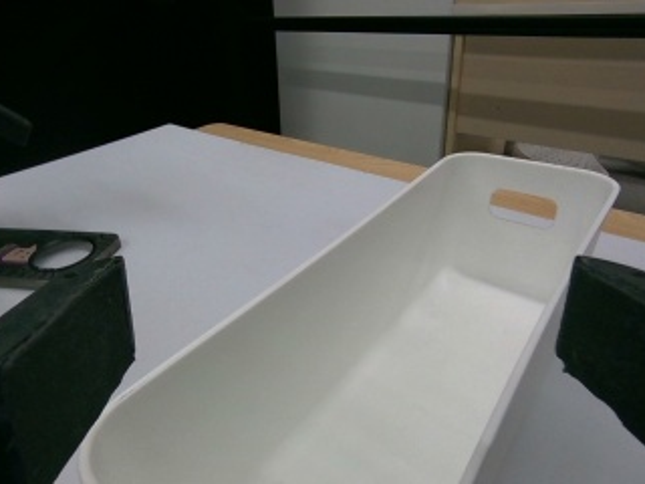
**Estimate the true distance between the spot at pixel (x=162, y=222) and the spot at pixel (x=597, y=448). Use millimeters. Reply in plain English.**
Estimated: 388mm.

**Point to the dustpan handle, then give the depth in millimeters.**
I can't see the dustpan handle here.

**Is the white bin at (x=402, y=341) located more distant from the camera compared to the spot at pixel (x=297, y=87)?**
no

